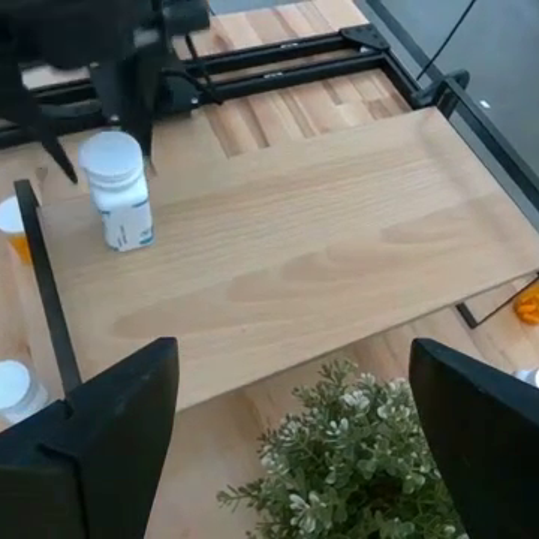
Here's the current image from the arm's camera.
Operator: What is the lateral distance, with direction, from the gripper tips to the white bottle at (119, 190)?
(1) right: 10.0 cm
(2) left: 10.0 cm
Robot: 2
